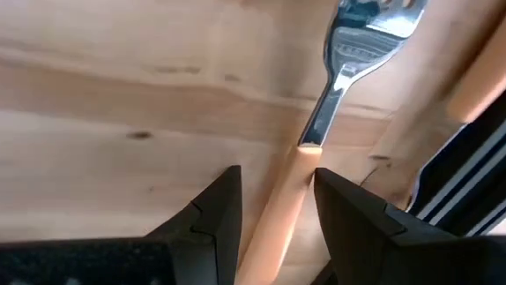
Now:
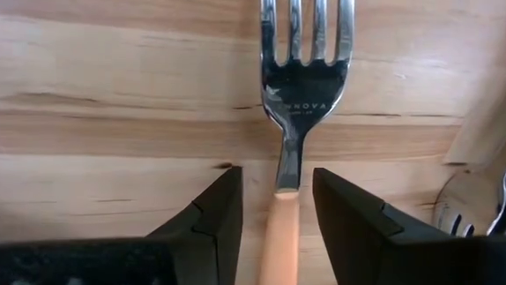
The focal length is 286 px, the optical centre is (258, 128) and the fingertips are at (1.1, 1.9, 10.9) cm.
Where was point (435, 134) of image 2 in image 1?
[368, 127]
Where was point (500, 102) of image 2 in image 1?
[427, 103]
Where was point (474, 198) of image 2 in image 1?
[391, 191]
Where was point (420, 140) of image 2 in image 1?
[355, 131]
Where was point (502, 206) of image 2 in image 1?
[413, 198]
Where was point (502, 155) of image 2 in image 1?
[419, 154]
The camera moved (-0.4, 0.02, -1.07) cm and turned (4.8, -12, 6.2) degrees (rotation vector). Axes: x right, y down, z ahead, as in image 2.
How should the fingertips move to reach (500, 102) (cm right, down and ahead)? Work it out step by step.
In image 1: (427, 103)
Lens distortion: small
Corrected for the turn = (427, 103) rotated by (-4.8, 12, -6.2) degrees = (516, 100)
Shift in x = 516 − 500 = 16 px
Pixels from centre = 516 − 258 = 258 px
Depth = (focal length × move right − pixels from centre × move ahead) / shift = (286 × (-0.4) − 258 × (-1.07)) / 16 = (-114.4 − (-276.06)) / 16 = 161.66 / 16 = 10.1 cm
Right of the camera = (x − centre x) × depth / focal length = (500 − 258) × 10.1 / 286 = 8.5 cm
Down from the camera = (y − centre y) × depth / focal length = (102 − 128) × 10.1 / 286 = -0.9 cm
From the fingertips = (right, down, depth) − fingertips = (8.5, -0.9, 10.1) − (1.1, 1.9, 10.9) = (7.4, -2.8, -0.8) cm
Between the fingers? no
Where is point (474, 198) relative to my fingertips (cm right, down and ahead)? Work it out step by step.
In image 1: (391, 191)
Lens distortion: small, but the parallax is too slight for a reliable depth
Depth ≈ 12.6 cm
Right of the camera = (x − centre x) × depth / focal length = (474 − 258) × 12.6 / 286 = 9.5 cm
Down from the camera = (y − centre y) × depth / focal length = (198 − 128) × 12.6 / 286 = 3.1 cm
From the fingertips = (right, down, depth) − fingertips = (9.5, 3.1, 12.6) − (1.1, 1.9, 10.9) = (8.4, 1.2, 1.7) cm
Between the fingers? no
